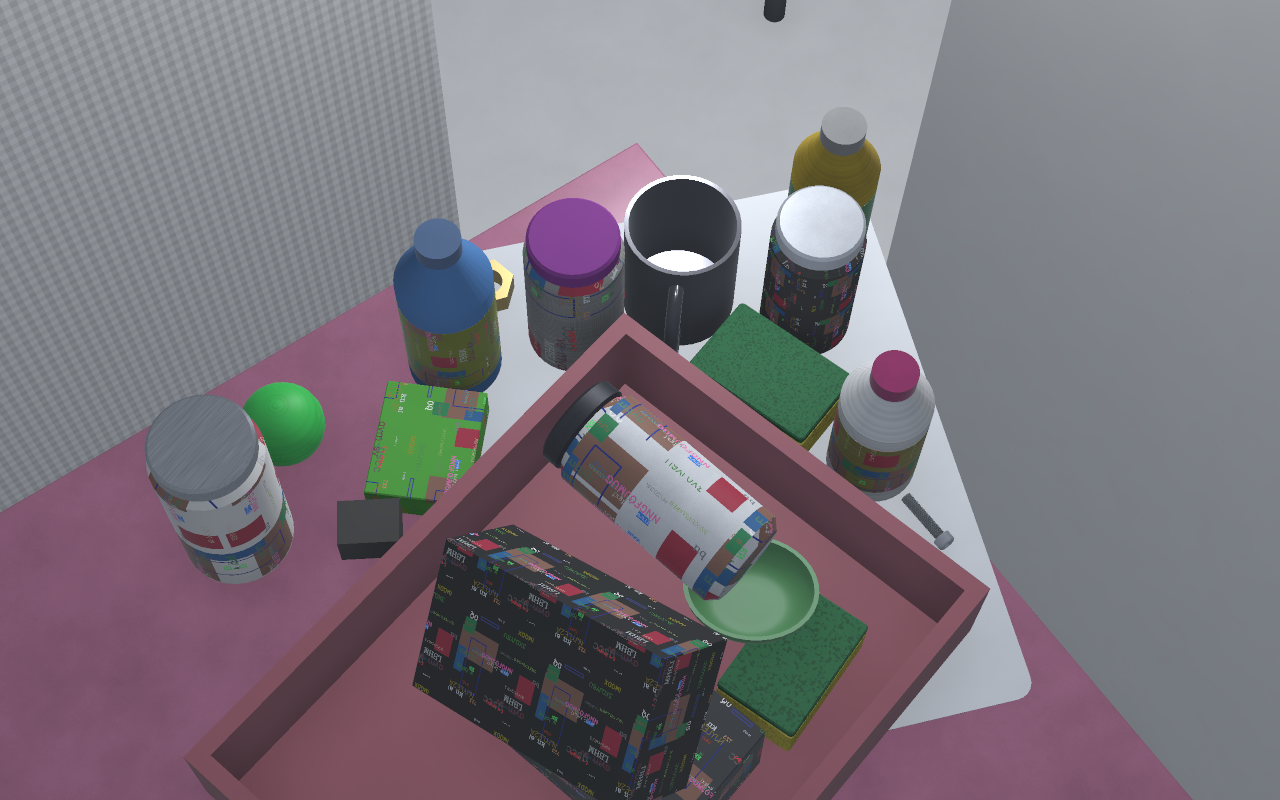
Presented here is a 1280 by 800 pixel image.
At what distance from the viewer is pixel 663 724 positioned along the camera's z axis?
105.8 centimetres

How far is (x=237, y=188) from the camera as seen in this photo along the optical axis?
1.761m

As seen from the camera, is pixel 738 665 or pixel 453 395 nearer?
pixel 738 665

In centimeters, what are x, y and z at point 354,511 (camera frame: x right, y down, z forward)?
(-18.8, 7.3, 126.9)

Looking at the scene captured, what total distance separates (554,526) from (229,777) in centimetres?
27.7

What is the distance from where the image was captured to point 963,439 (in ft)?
6.717

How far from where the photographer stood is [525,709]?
43.15 inches

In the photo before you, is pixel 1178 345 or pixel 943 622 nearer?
pixel 943 622

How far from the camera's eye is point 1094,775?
4.015ft

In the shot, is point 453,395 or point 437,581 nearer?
point 437,581

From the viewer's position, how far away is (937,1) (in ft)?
8.350

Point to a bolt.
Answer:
(928, 523)

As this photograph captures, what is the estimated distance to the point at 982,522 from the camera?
2.121 m

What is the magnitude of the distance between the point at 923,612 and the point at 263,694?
1.402 feet

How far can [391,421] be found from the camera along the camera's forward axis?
1298 millimetres

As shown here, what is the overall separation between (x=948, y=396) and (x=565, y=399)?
84.6cm

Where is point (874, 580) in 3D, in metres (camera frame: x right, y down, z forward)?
(0.155, 0.119, 1.278)

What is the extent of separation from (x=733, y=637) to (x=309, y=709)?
277 millimetres
